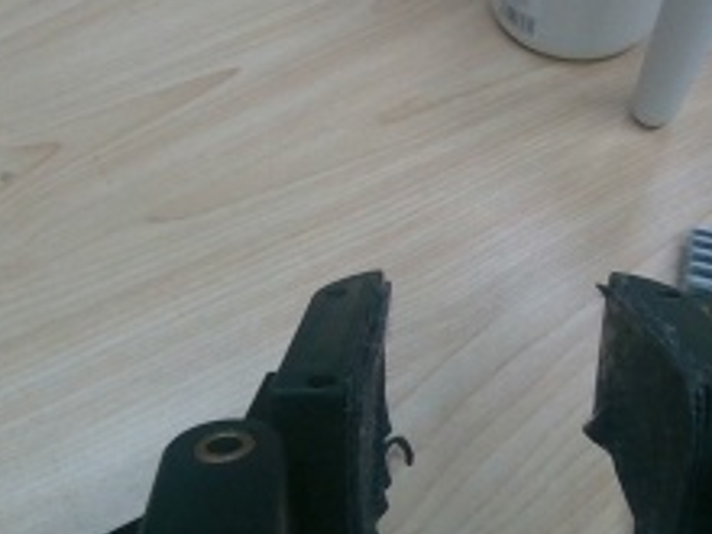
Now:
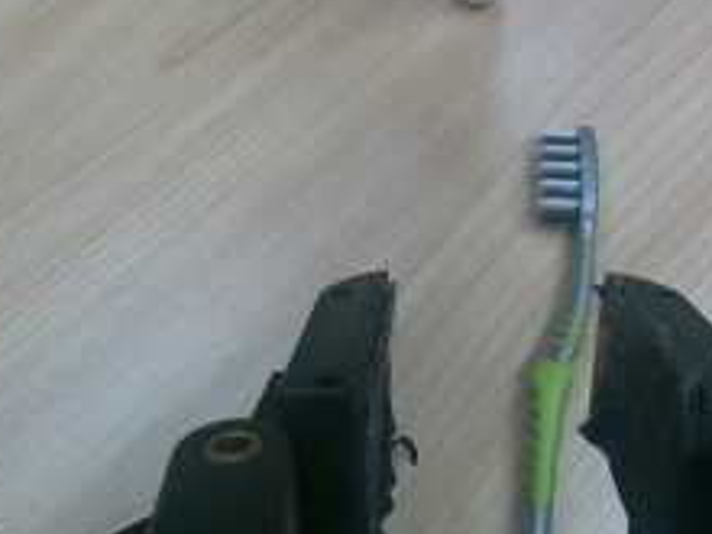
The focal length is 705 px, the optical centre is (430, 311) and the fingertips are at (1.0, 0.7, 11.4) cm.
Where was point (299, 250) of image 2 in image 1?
[469, 279]
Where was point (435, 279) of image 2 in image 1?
[578, 331]
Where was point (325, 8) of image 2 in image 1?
[521, 105]
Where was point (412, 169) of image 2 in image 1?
[575, 237]
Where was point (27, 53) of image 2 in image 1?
[276, 91]
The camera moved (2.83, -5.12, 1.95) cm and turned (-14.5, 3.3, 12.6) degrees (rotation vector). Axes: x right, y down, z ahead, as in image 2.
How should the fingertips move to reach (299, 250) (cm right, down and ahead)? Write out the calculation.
Match in image 1: (469, 279)
Lens distortion: small
With the camera's turn undone = (469, 279) rotated by (14.5, -3.3, -12.6) degrees = (401, 92)
Parallax in y = 92 - 250 = -158 px
Pixels from centre = 92 - 311 = -219 px
Depth = (focal length * move down - pixels from centre * move ahead) / parallax = (705 * (-5.12) - (-219) * 1.95) / (-158) = (-3609.6 - (-427.05)) / (-158) = -3182.55 / (-158) = 20.1 cm
Right of the camera = (x - centre x) * depth / focal length = (299 - 430) * 20.1 / 705 = -3.7 cm
Down from the camera = (y - centre y) * depth / focal length = (250 - 311) * 20.1 / 705 = -1.7 cm
Offset = (right, down, depth) - fingertips = (-3.7, -1.7, 20.1) - (1.0, 0.7, 11.4) = (-4.7, -2.4, 8.7) cm
Between the fingers? no
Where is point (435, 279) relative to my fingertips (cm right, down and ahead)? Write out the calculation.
Match in image 1: (578, 331)
Lens distortion: small
With the camera's turn undone = (578, 331) rotated by (14.5, -3.3, -12.6) degrees = (521, 123)
Parallax in y = 123 - 279 = -156 px
Pixels from centre = 123 - 311 = -188 px
Depth = (focal length * move down - pixels from centre * move ahead) / parallax = (705 * (-5.12) - (-188) * 1.95) / (-156) = (-3609.6 - (-366.6)) / (-156) = -3243 / (-156) = 20.8 cm
Right of the camera = (x - centre x) * depth / focal length = (435 - 430) * 20.8 / 705 = 0.1 cm
Down from the camera = (y - centre y) * depth / focal length = (279 - 311) * 20.8 / 705 = -0.9 cm
Offset = (right, down, depth) - fingertips = (0.1, -0.9, 20.8) - (1.0, 0.7, 11.4) = (-0.9, -1.6, 9.4) cm
Between the fingers? no
